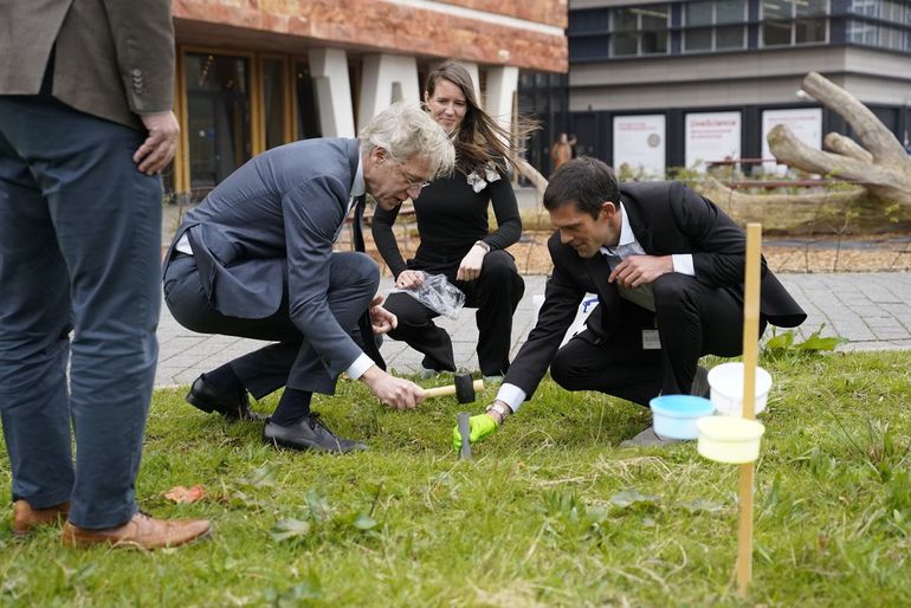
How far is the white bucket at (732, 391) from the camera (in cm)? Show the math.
Edges: (708, 383), (772, 383)
Physical size: about 13.6 cm
Size in the image = 772 - 708 = 64 px
Focal length: about 1050 px
Depth = focal length * physical size / size in the image = 1050 * 13.6 / 64 = 223.1 cm
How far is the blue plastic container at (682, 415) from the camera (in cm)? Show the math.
Edges: (650, 409), (714, 409)
Physical size: about 13.0 cm
Size in the image = 714 - 650 = 64 px
Depth = focal length * physical size / size in the image = 1050 * 13.0 / 64 = 213.3 cm
